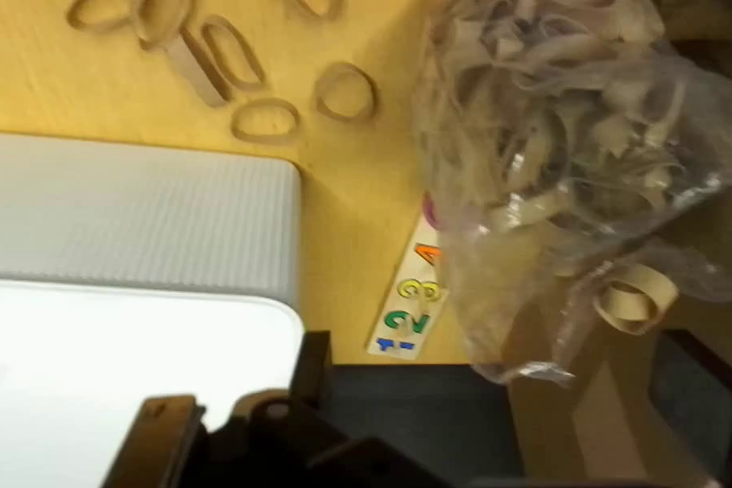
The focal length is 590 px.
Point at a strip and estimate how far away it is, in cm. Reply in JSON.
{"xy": [217, 25], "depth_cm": 38.0}
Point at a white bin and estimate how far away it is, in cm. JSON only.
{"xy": [88, 260], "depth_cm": 34.5}
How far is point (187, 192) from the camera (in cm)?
40.3
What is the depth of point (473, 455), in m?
0.639
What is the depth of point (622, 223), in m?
0.200
